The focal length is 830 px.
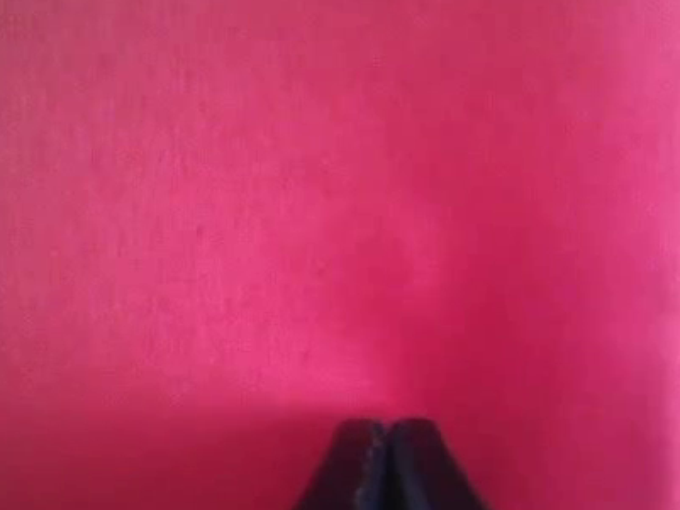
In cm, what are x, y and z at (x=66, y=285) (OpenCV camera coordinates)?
(-3.9, 0.4, 12.2)

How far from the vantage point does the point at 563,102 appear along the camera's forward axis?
0.367ft

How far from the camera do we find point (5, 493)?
12.5 cm

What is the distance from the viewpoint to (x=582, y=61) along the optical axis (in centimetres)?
11.1

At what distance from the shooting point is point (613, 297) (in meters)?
0.112

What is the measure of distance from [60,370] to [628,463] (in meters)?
0.081

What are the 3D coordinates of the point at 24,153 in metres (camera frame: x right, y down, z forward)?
(-0.045, -0.014, 0.122)

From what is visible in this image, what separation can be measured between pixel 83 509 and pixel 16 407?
1.8cm

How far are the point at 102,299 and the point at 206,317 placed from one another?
0.60 inches

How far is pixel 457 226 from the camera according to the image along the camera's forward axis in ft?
0.377

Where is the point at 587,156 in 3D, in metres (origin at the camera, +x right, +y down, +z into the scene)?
(0.034, -0.013, 0.112)

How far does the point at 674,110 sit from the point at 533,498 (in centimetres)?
5.6

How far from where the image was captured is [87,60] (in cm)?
12.0

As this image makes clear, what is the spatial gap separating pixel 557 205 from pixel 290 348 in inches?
1.66

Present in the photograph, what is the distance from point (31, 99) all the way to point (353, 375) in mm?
60

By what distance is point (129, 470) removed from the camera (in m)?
0.123

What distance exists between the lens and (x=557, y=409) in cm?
11.4

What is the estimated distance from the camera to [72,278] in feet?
0.401
